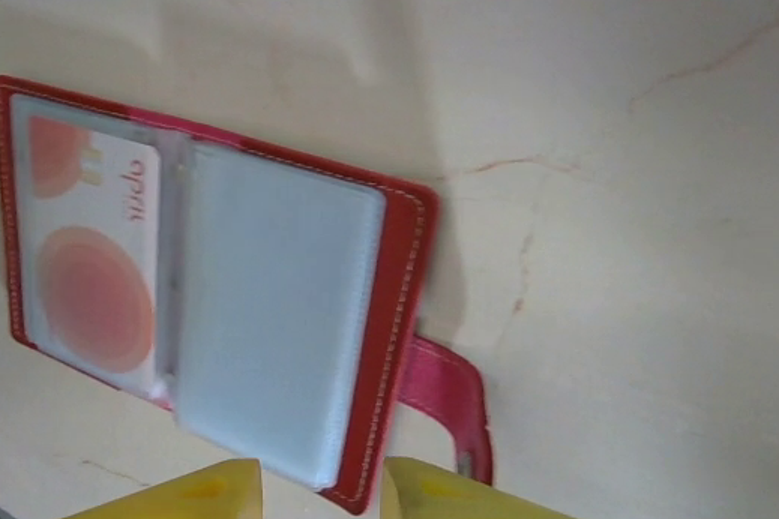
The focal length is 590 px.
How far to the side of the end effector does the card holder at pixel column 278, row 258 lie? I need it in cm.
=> 1.1 left
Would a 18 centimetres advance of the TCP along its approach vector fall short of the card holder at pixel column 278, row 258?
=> No
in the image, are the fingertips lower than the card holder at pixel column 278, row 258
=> Yes
